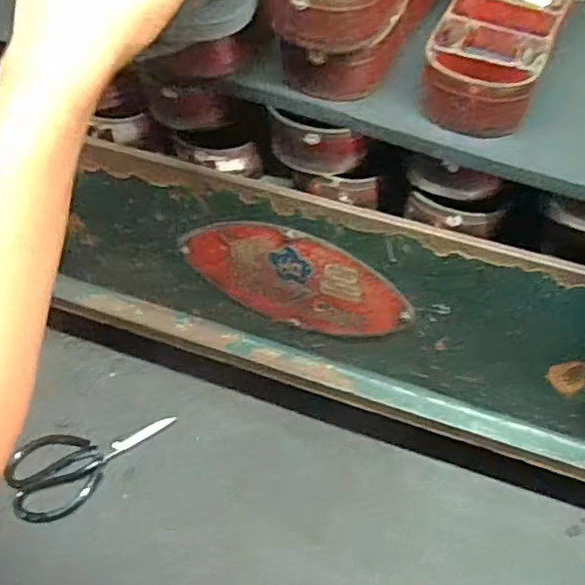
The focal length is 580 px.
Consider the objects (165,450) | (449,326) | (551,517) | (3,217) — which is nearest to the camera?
(3,217)

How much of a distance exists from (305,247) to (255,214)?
0.053m

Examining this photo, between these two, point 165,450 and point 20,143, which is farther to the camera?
point 165,450

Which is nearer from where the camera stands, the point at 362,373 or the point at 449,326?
the point at 449,326

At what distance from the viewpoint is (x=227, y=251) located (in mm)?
577

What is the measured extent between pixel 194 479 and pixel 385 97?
0.441m

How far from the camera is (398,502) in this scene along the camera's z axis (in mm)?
624

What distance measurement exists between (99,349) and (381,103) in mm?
499

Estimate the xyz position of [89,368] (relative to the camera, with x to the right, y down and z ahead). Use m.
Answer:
(-0.255, 0.103, 0.747)

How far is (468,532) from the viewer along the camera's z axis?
590 mm

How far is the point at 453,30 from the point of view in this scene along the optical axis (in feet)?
1.502

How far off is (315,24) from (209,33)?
0.071 metres

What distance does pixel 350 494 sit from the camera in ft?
2.085

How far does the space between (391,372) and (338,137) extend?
25.9 cm

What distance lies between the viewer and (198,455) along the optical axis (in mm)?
661

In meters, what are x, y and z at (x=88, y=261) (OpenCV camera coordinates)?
(-0.232, -0.029, 0.695)

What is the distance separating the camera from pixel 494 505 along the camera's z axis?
60.5 centimetres

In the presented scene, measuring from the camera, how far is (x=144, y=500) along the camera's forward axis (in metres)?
0.625

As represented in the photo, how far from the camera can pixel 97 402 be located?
71.3cm

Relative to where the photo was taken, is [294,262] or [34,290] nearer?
[34,290]

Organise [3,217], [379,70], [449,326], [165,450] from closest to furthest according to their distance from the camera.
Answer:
[3,217] < [379,70] < [449,326] < [165,450]

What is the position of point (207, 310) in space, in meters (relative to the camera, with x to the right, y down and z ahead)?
(-0.095, 0.026, 0.666)

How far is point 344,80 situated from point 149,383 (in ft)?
1.490
